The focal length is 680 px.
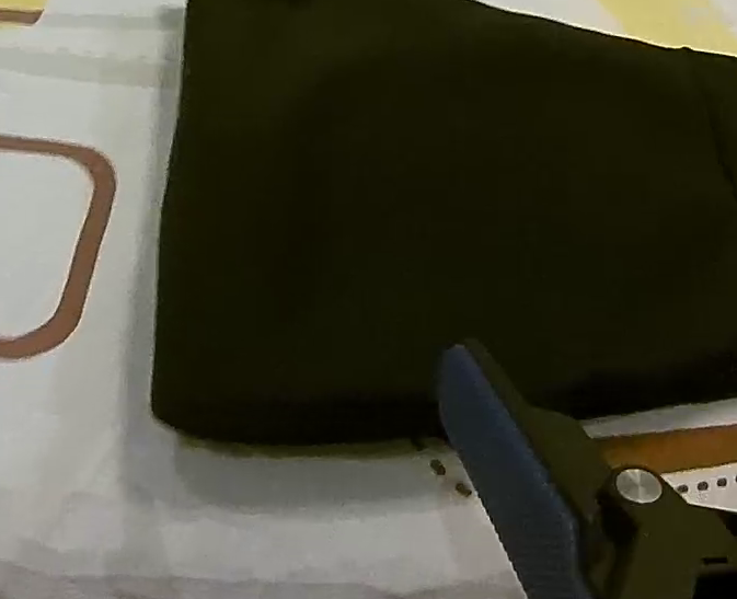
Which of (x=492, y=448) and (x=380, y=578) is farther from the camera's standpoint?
(x=380, y=578)

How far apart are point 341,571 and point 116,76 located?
0.226 meters

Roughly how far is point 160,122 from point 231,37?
0.053m

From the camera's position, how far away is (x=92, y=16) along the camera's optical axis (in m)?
0.291

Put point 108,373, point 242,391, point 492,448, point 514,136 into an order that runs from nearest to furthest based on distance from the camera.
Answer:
point 492,448, point 242,391, point 108,373, point 514,136

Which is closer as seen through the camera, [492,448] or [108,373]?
[492,448]

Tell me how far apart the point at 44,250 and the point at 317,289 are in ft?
0.336

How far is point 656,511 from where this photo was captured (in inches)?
3.15

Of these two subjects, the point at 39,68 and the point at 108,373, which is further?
the point at 39,68

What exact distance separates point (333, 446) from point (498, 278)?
0.073m

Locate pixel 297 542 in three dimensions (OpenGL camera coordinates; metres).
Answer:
(-0.018, -0.073, -0.192)

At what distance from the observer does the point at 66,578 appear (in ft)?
0.536

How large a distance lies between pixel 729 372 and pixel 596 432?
0.065 metres

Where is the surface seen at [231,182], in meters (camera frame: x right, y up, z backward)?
(-0.041, 0.035, -0.197)

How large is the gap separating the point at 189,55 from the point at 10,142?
84 millimetres

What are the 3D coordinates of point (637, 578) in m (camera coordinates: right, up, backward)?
(0.033, -0.033, -0.070)

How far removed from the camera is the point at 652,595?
0.067 meters

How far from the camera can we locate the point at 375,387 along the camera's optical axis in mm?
182

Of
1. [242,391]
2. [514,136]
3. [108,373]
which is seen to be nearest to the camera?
[242,391]

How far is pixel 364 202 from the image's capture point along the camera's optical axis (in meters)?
0.210

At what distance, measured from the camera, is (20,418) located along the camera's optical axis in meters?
0.182

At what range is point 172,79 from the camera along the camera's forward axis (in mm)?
281

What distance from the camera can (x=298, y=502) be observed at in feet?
0.649
